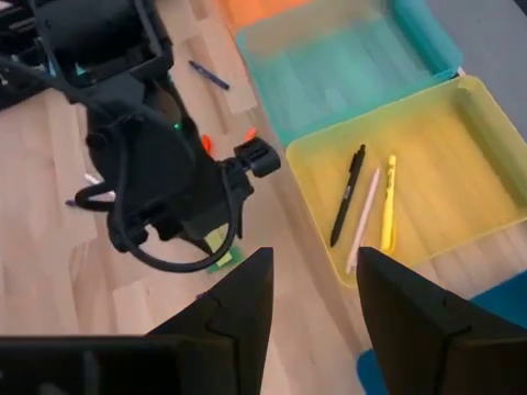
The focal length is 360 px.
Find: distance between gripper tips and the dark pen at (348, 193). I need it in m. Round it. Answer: The straight-line distance between the gripper tips and the dark pen at (348, 193) is 0.36 meters.
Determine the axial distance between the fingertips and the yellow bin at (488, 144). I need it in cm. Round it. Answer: The gripper's remaining advance to be level with the yellow bin at (488, 144) is 35 centimeters.
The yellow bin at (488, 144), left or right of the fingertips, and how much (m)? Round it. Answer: Lining my fingers up with the yellow bin at (488, 144) takes a sideways move of 0.24 meters to the right.
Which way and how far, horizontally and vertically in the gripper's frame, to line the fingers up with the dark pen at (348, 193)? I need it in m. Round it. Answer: The in-plane displacement from the gripper axis to the dark pen at (348, 193) amounts to 0.07 meters to the right and 0.10 meters down.
